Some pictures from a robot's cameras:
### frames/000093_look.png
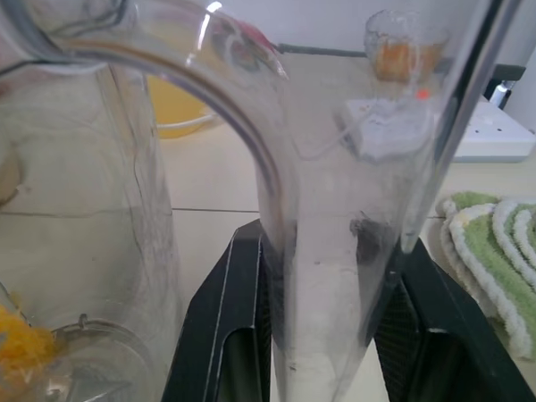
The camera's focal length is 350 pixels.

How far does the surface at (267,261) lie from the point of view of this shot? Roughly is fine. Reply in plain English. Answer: Close to 3 inches.
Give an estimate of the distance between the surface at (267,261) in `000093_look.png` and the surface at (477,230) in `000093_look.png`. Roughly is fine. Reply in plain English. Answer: Somewhere around 9 inches.
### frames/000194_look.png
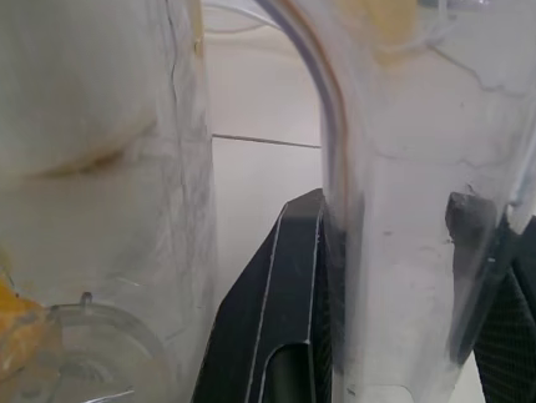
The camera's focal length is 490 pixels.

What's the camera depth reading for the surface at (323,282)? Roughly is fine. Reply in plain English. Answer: 3 inches.
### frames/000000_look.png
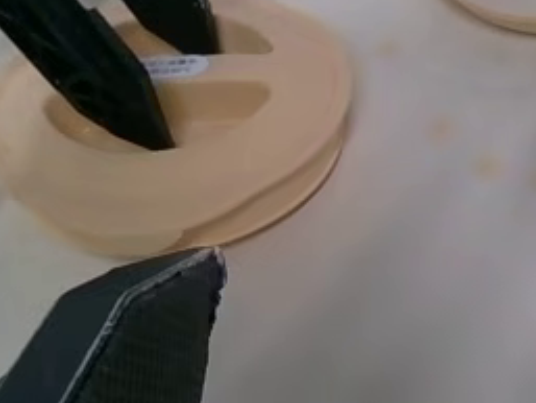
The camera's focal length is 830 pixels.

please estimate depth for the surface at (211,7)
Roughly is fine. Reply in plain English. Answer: Roughly 13 inches from the viewpoint.
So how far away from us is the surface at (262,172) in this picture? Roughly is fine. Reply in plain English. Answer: Close to 11 inches.
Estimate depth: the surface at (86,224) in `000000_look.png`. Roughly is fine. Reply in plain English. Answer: Roughly 11 inches.
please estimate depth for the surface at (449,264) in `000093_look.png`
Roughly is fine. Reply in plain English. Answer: About 9 inches.
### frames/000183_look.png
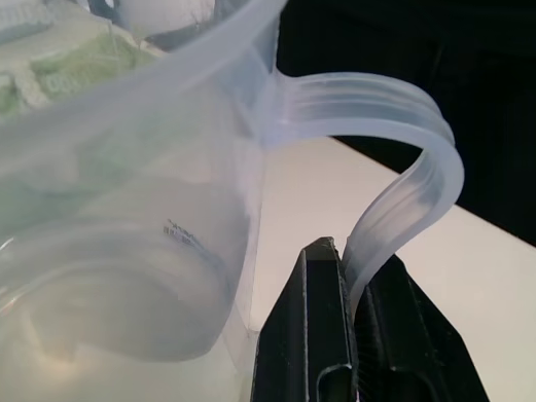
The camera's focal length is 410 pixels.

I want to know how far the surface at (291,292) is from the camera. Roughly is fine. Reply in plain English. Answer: It's roughly 3 inches from the lens.
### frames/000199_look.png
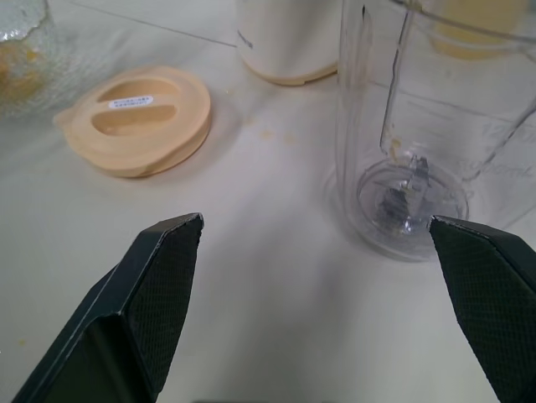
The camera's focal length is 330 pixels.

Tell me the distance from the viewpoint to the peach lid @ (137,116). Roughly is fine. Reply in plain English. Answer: 11 inches from the camera.
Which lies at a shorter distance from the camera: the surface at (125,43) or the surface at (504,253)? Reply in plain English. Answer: The surface at (504,253) is nearer the lens.
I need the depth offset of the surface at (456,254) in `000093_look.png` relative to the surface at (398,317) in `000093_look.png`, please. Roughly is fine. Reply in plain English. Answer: My estimate is 7 inches.
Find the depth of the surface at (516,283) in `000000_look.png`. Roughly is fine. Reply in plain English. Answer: Roughly 9 inches.
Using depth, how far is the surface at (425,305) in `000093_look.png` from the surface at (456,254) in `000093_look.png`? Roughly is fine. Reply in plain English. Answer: They're about 8 inches apart.
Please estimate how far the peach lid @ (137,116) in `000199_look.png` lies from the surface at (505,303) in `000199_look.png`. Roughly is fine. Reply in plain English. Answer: About 11 inches, straight-line.
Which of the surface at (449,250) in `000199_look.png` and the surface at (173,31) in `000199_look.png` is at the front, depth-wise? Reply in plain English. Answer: The surface at (449,250) in `000199_look.png` sits closer.
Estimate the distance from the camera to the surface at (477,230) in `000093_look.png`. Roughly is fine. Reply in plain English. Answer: Maybe 10 inches.
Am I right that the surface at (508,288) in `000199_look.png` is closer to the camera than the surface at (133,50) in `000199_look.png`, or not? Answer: yes
